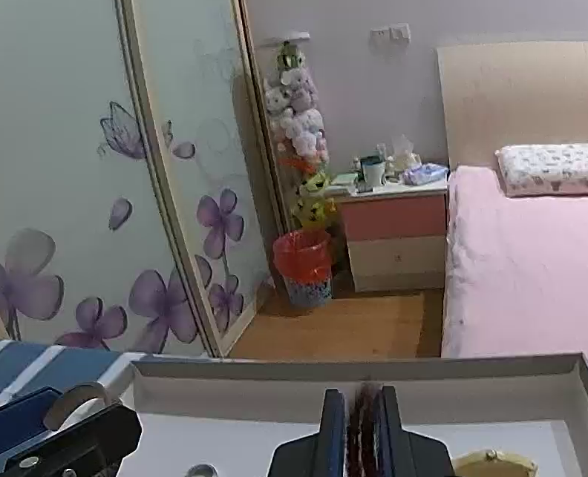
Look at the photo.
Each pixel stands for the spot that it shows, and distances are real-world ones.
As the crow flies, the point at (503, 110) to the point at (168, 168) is 1.38 m.
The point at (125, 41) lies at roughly 1.36 m from the camera.
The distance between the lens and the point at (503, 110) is 1.79 m.
